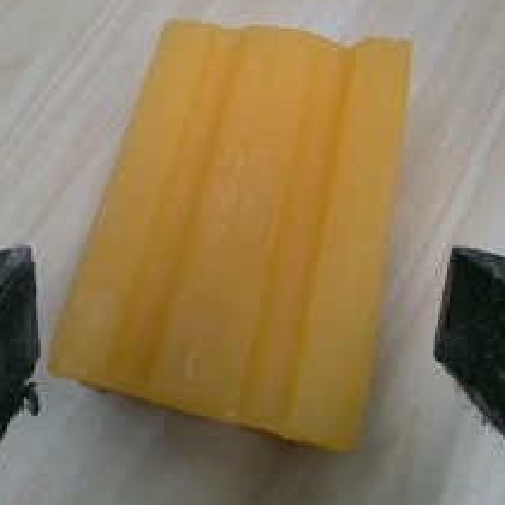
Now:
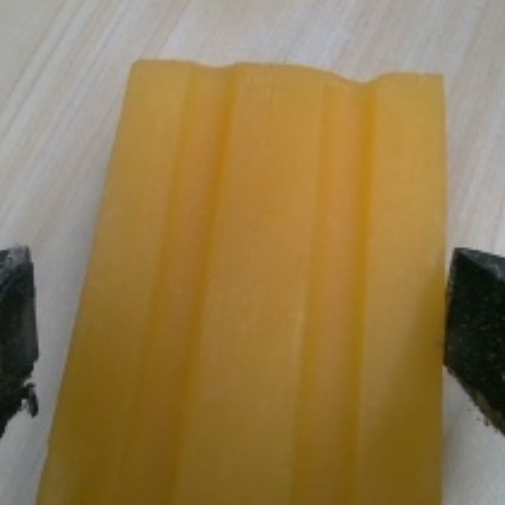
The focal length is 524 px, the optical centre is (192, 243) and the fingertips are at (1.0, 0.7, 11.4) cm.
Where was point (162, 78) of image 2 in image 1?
[187, 34]
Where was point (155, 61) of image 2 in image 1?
[184, 22]
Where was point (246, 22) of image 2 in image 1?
[265, 10]
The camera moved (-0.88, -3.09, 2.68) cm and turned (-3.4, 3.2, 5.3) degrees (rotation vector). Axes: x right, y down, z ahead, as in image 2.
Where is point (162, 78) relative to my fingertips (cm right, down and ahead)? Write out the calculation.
In image 1: (187, 34)
Lens distortion: small
Corrected for the turn = (187, 34) rotated by (3.4, -3.2, -5.3) degrees = (136, -1)
Shift in y = -1 - 78 = -79 px
Pixels from centre = -1 - 243 = -244 px
Depth = (focal length * move down - pixels from centre * move ahead) / shift = (524 * (-3.09) - (-244) * 2.68) / (-79) = (-1619.16 - (-653.92)) / (-79) = -965.24 / (-79) = 12.2 cm
Right of the camera = (x - centre x) * depth / focal length = (162 - 192) * 12.2 / 524 = -0.7 cm
Down from the camera = (y - centre y) * depth / focal length = (78 - 243) * 12.2 / 524 = -3.8 cm
Offset = (right, down, depth) - fingertips = (-0.7, -3.8, 12.2) - (1.0, 0.7, 11.4) = (-1.7, -4.5, 0.8) cm
Would the fingertips close on that exact spot? no
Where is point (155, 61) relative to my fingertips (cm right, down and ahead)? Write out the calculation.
In image 1: (184, 22)
Lens distortion: small
Corrected for the turn = (184, 22) rotated by (3.4, -3.2, -5.3) degrees = (132, -13)
Shift in y = -13 - 61 = -74 px
Pixels from centre = -13 - 243 = -256 px
Depth = (focal length * move down - pixels from centre * move ahead) / shift = (524 * (-3.09) - (-256) * 2.68) / (-74) = (-1619.16 - (-686.08)) / (-74) = -933.08 / (-74) = 12.6 cm
Right of the camera = (x - centre x) * depth / focal length = (155 - 192) * 12.6 / 524 = -0.9 cm
Down from the camera = (y - centre y) * depth / focal length = (61 - 243) * 12.6 / 524 = -4.4 cm
Offset = (right, down, depth) - fingertips = (-0.9, -4.4, 12.6) - (1.0, 0.7, 11.4) = (-1.9, -5.1, 1.2) cm
Would the fingertips close on that exact spot? no
